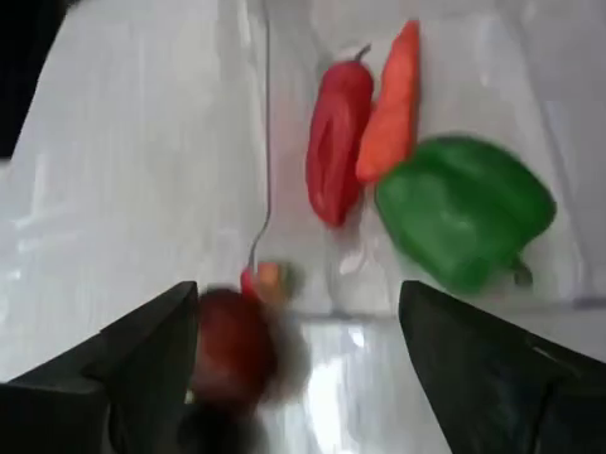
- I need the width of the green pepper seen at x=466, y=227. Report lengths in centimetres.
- 7.5 centimetres
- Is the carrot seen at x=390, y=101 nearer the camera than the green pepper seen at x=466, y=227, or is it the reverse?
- the green pepper
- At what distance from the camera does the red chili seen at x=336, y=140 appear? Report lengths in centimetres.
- 25.4 centimetres
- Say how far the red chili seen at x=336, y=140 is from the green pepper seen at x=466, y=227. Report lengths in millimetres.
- 97 millimetres
